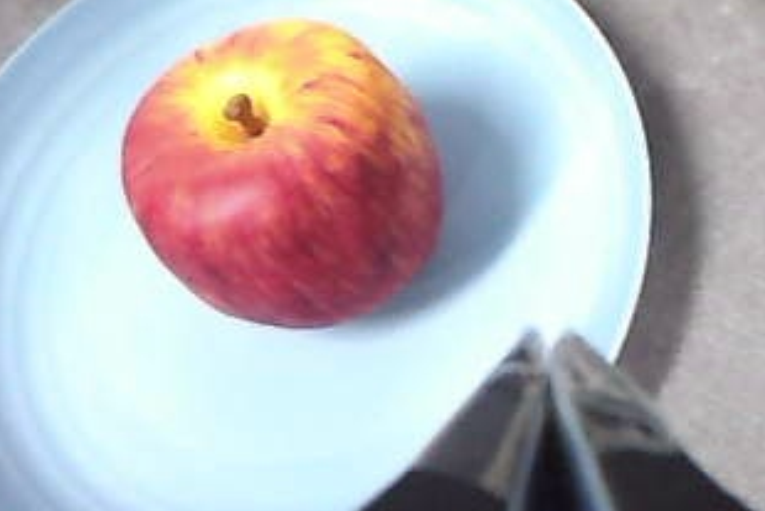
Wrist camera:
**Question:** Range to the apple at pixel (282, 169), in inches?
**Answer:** about 9.6 in

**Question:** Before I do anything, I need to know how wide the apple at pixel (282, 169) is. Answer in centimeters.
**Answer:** about 6.7 cm

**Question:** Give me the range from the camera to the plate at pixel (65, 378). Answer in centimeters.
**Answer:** about 29.6 cm

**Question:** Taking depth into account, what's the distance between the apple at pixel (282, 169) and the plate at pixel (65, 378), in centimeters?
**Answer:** about 10.4 cm

